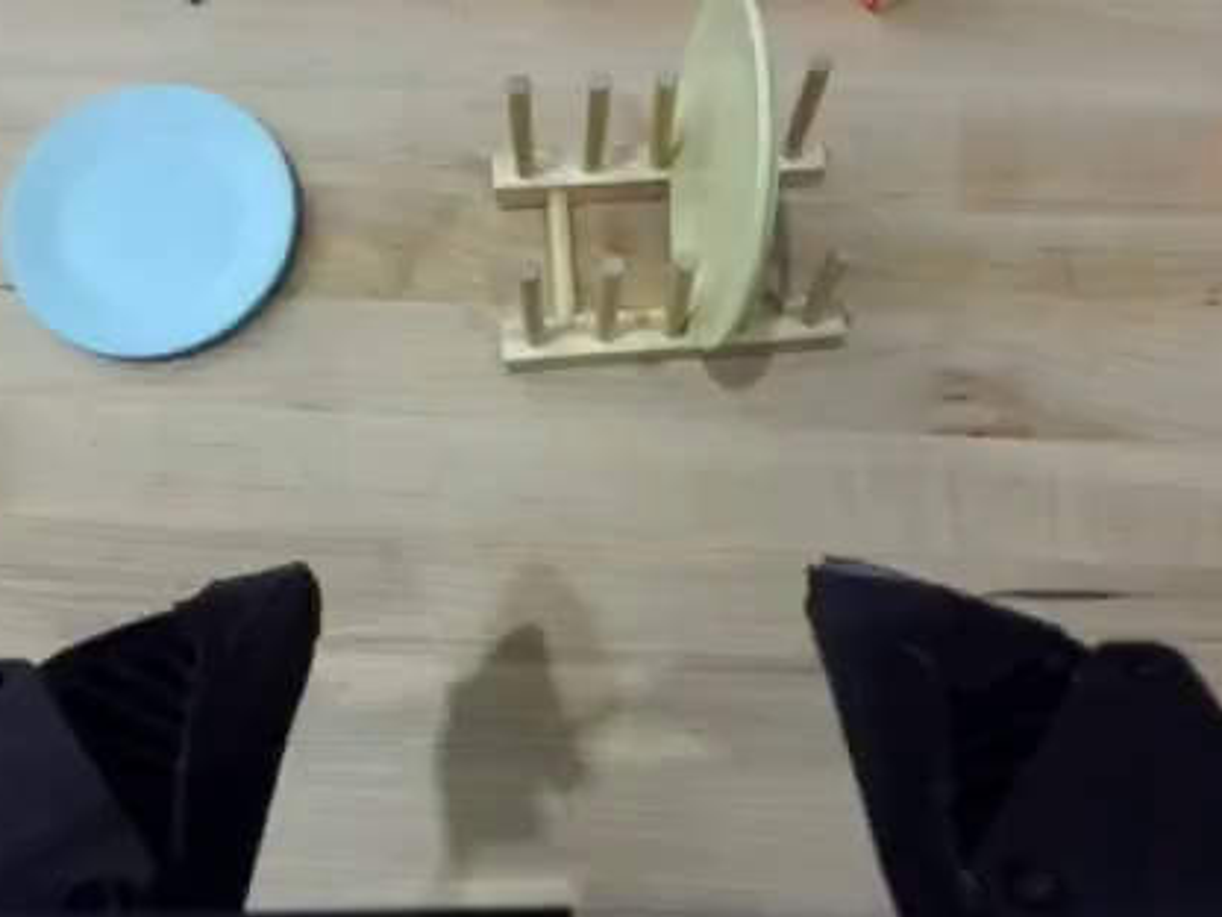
Q1. How much is the width of the light blue plate seen at (148, 218)? Roughly is fine. Reply in plain English.
A1. That'd be about 12 centimeters.

